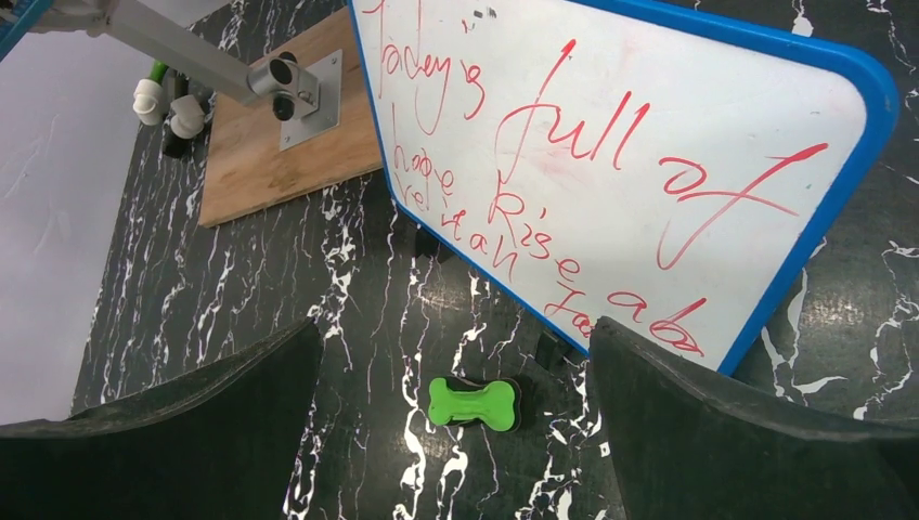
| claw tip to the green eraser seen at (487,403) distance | 0.21 meters |
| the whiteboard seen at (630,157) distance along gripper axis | 0.08 meters |
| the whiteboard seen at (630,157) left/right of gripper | Right |
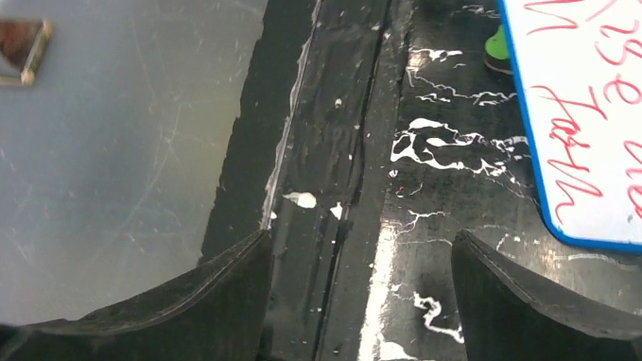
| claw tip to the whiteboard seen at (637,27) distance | 0.19 meters |
